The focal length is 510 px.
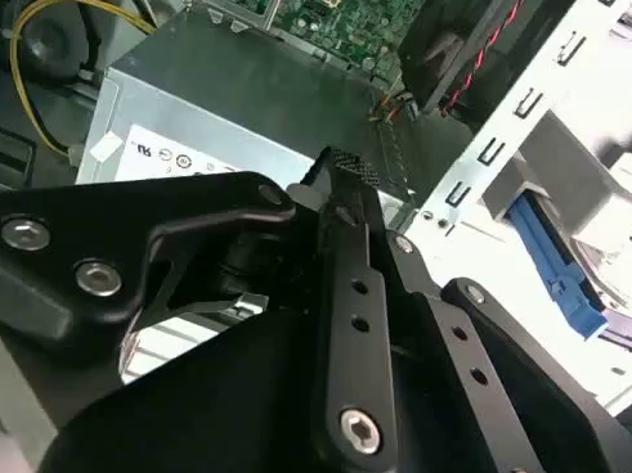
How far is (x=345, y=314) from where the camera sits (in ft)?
0.279

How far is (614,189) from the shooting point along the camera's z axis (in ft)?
0.791

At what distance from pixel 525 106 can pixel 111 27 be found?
27.2cm

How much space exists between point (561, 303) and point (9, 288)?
0.917ft

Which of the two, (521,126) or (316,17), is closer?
(521,126)

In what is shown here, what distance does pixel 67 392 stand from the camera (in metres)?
0.066

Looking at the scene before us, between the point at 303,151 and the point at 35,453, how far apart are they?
0.170 m

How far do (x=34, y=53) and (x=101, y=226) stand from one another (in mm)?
325

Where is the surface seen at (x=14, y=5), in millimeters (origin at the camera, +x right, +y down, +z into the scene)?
(-192, -147, 313)

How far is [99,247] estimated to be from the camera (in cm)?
7.7

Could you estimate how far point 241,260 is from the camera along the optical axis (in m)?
0.109

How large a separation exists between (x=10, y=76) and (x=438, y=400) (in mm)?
349

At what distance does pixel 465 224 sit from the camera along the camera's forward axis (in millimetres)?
423

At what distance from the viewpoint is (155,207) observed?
0.300ft

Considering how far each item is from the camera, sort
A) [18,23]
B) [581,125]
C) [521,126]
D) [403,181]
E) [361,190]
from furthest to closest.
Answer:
[581,125], [18,23], [403,181], [521,126], [361,190]

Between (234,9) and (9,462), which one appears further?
(9,462)

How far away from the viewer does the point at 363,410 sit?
2.68 inches

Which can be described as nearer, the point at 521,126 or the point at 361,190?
the point at 361,190

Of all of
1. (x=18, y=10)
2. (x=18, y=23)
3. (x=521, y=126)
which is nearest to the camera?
(x=521, y=126)

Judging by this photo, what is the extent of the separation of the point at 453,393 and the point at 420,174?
0.555 ft

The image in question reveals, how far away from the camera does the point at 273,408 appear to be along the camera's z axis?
72 mm

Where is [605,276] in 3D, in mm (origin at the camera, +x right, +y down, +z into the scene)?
(164, 23, 290)

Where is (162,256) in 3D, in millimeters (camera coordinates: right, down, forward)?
(-27, 3, 90)
